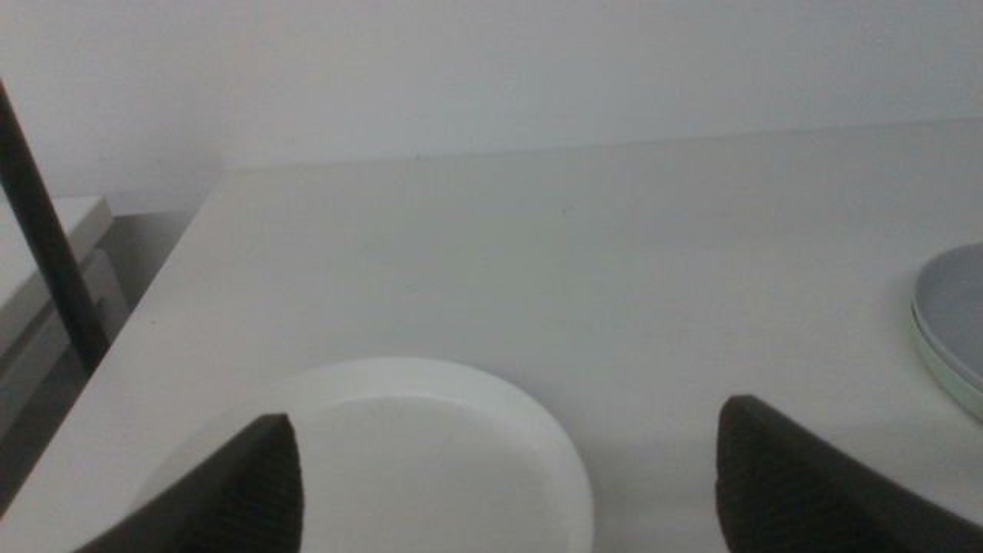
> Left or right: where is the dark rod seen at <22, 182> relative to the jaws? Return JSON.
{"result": "left"}
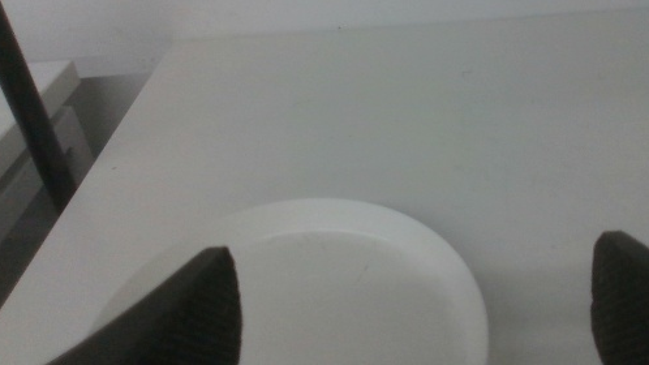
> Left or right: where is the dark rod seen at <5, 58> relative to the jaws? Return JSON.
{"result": "left"}
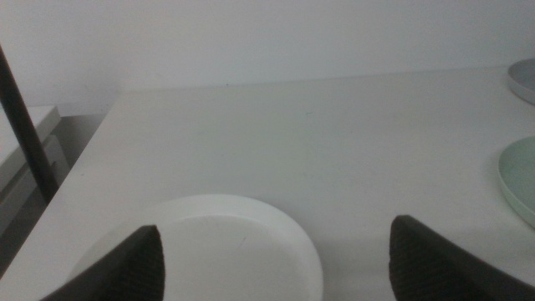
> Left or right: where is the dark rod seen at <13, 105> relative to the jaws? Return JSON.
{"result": "left"}
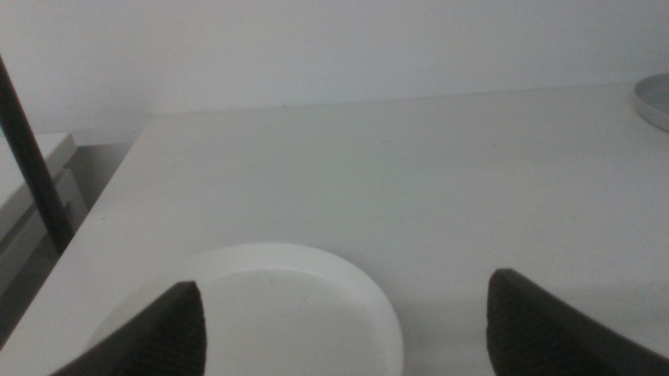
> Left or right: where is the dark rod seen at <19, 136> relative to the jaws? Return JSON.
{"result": "left"}
